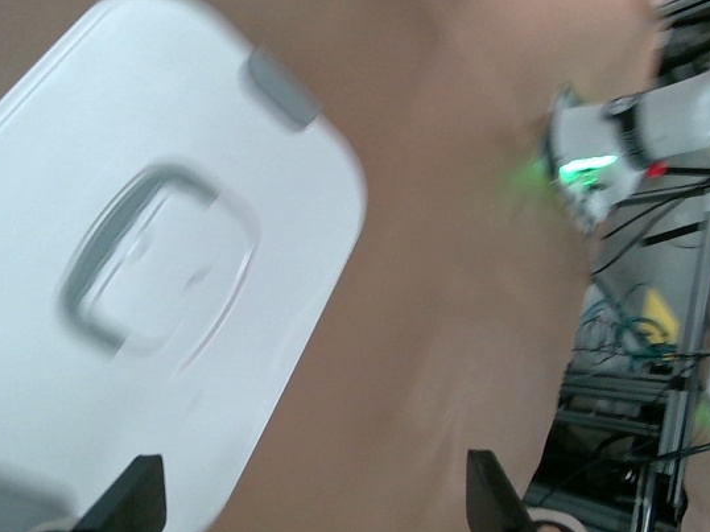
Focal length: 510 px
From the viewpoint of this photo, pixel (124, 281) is 12.0 inches away.
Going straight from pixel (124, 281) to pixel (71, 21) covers 7.1 inches.
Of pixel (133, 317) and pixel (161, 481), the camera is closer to pixel (161, 481).
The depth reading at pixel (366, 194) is 20.9 inches.
